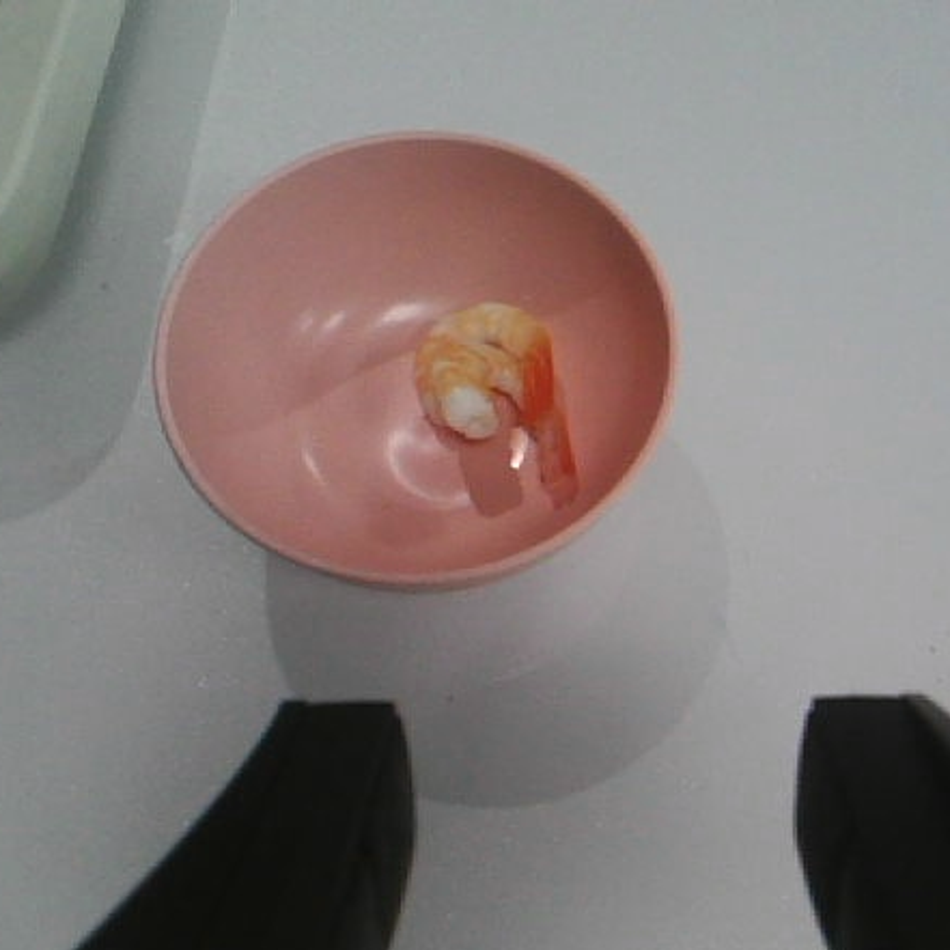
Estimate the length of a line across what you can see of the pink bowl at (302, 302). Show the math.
Actual size ≈ 13.2 cm
Edges: (156, 359), (673, 359)
Apparent size = 673 - 156 = 517 px
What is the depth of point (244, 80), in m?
0.381
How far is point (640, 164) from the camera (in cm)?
37.6
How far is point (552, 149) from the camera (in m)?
0.377
